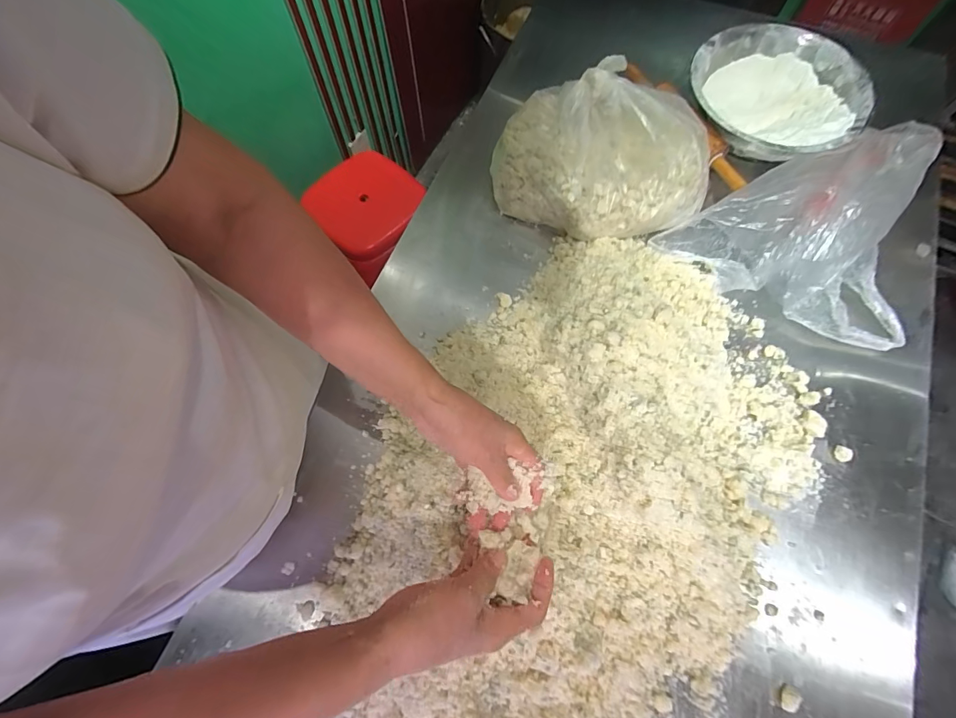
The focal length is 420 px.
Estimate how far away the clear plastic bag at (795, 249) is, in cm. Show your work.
Endpoints: (649, 242), (941, 133)
Actual span ≈ 45.9 cm
Span in pixels = √((941 − 649)² + (242 − 133)²) = 312 px
Distance from the camera = focal length × actual span / span in pixels = 420 × 45.9 / 312 = 61.8 cm
